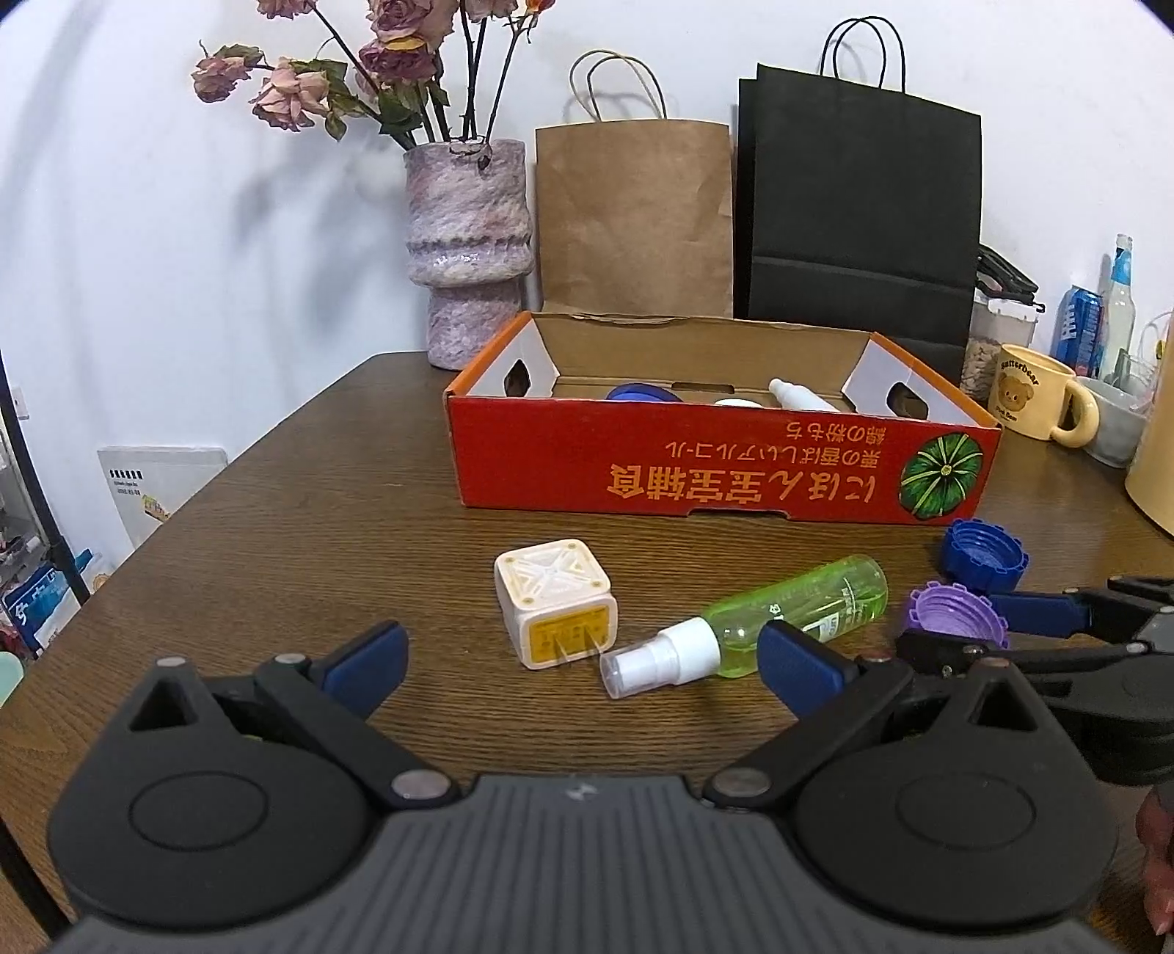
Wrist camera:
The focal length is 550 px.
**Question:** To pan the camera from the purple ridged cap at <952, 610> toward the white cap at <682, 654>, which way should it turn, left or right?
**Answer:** Left

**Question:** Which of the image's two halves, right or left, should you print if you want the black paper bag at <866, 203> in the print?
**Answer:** Right

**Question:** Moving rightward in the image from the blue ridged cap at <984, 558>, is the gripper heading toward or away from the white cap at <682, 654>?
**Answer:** Away from

